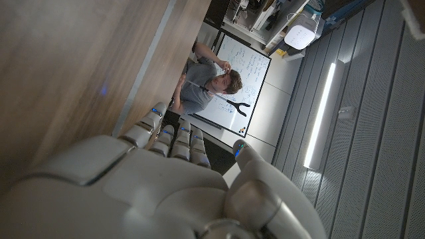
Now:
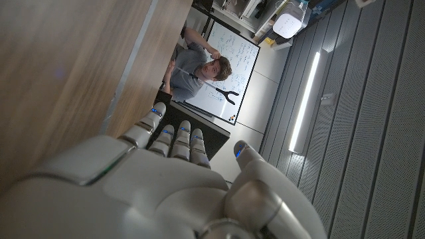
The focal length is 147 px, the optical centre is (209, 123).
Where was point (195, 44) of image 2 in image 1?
[205, 58]
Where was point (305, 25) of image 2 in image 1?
[318, 36]
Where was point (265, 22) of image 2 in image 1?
[277, 34]
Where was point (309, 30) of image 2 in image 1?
[322, 41]
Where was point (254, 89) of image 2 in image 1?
[265, 100]
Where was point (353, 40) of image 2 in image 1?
[373, 50]
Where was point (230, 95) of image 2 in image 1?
[241, 107]
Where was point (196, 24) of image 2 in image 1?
[206, 37]
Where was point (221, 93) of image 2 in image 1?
[231, 105]
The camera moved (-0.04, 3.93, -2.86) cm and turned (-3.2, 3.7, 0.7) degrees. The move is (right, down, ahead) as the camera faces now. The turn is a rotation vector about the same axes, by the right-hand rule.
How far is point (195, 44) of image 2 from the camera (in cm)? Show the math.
In image 1: (205, 58)
Lens distortion: small, but non-square pixels can throw off triangulation
Estimated depth ≈ 139.9 cm
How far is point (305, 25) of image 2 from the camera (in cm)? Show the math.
In image 1: (318, 36)
Lens distortion: small, but non-square pixels can throw off triangulation
Estimated depth ≈ 199.1 cm
